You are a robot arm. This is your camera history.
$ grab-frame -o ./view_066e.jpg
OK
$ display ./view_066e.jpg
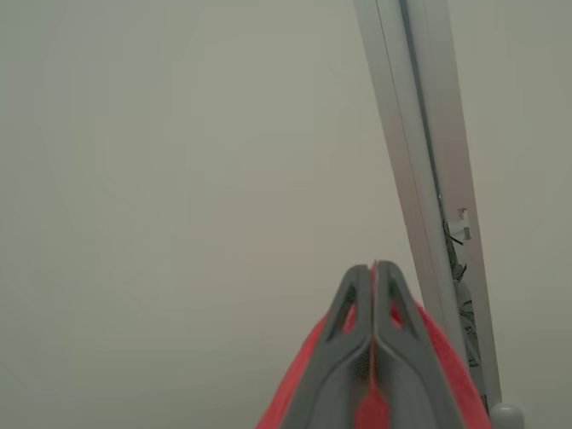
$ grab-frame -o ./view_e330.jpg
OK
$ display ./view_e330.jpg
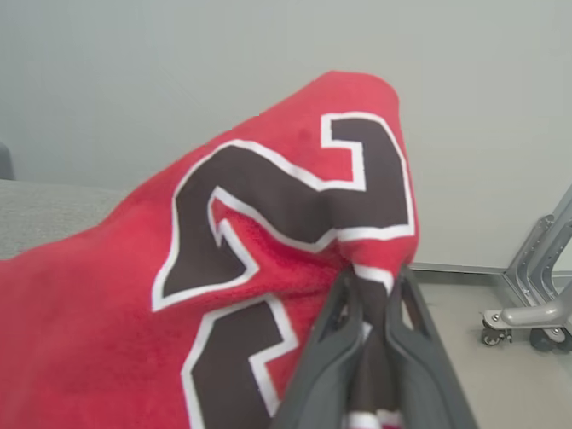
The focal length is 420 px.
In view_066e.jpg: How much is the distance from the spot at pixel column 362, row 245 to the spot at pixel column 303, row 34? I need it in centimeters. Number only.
16.6
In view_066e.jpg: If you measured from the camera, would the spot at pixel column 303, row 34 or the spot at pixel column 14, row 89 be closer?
spot at pixel column 303, row 34
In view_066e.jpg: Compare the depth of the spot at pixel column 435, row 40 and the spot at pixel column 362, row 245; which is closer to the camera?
spot at pixel column 435, row 40
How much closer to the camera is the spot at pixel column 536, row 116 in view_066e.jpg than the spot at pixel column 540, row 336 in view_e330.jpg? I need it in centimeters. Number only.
39.6
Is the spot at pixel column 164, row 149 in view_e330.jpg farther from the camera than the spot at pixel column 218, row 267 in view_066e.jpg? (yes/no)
Yes.
